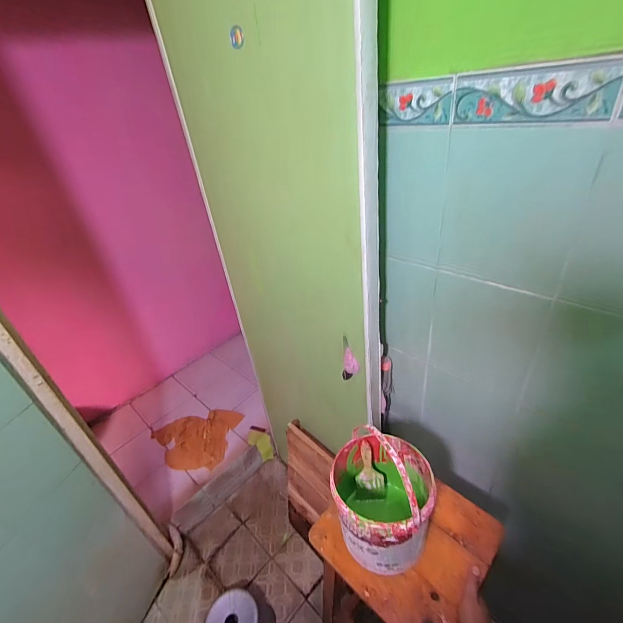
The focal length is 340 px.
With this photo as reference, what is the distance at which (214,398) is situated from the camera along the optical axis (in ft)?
7.638

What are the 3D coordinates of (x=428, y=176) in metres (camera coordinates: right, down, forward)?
(0.211, -0.244, 0.615)

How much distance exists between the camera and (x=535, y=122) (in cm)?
47.4

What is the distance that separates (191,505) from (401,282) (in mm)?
1626

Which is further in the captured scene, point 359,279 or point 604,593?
point 604,593

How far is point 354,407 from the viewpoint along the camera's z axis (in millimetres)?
982

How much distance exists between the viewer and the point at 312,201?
0.715 metres

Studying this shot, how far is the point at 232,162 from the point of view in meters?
0.857

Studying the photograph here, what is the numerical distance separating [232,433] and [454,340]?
1629 mm

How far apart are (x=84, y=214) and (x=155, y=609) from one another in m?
2.066

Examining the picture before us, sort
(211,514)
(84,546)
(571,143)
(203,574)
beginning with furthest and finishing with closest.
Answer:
(211,514) > (203,574) > (84,546) > (571,143)

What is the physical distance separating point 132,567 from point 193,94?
162.0 centimetres

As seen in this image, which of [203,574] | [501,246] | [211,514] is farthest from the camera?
[211,514]

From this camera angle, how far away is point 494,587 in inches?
49.90

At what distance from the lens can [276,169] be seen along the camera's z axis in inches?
29.89

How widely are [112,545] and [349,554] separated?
3.213 ft

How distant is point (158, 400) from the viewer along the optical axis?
2.406 m

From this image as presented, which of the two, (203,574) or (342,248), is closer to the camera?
(342,248)

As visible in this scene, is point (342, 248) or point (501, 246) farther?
point (342, 248)

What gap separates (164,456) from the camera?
78.33 inches

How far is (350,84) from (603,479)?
0.884 meters

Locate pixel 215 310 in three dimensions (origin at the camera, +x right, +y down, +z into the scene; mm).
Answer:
(-767, -12, 2708)

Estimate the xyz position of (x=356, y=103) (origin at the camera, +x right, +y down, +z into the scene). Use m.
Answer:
(0.069, -0.319, 0.522)
